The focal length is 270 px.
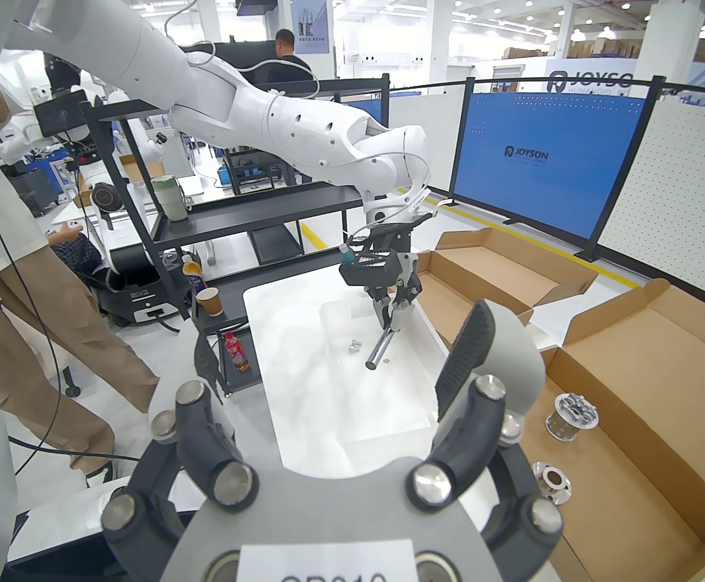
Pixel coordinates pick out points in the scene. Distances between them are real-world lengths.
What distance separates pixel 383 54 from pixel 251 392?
5089 millimetres

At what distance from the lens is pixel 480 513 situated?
0.313 metres

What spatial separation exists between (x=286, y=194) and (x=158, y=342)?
1.202 meters

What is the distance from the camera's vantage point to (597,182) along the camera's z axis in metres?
1.688

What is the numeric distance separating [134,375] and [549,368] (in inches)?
52.53

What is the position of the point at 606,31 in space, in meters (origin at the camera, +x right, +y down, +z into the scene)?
(3.166, -3.037, 2.657)

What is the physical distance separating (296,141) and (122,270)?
5.587ft

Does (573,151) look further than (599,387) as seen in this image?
Yes

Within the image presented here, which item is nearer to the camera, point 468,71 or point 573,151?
point 573,151

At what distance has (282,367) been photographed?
20.13 inches

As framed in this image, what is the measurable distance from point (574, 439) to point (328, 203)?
928mm

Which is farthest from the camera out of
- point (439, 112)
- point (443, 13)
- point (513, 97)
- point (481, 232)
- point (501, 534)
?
point (443, 13)

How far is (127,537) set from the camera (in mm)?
54

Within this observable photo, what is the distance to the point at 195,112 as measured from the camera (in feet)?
1.189

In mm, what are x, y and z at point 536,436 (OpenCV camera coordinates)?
(294, 230, 384)

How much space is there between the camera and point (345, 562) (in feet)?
0.149

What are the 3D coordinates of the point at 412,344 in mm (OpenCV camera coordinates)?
(136, 119, 522)

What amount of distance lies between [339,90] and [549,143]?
1.971m

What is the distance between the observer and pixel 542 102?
1.858 m

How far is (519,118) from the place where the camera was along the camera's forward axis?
2.036 metres

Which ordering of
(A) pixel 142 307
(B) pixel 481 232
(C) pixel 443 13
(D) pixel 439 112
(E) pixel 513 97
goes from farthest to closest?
(C) pixel 443 13 → (D) pixel 439 112 → (E) pixel 513 97 → (A) pixel 142 307 → (B) pixel 481 232

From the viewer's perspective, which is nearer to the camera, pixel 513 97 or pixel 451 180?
pixel 513 97

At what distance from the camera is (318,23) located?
3.242 m
